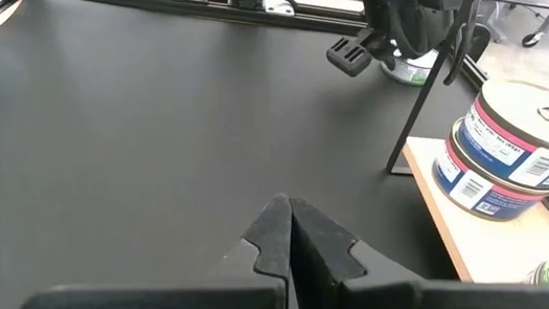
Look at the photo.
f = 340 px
i need the depth for the spot at 490,148

approximately 247 mm

How far into the scene is the spot at 184,105, counting from the camera?

approximately 388 mm

How far does the camera sit from the spot at 152,166?

approximately 315 mm

What's the depth of the spot at 117,2 in this frame?

approximately 539 mm

Tell me the distance between the camera and the spot at 196,110.

approximately 386 mm

what depth is the spot at 207,144 at

approximately 349 mm

Depth reading at the spot at 134,174?

approximately 304 mm

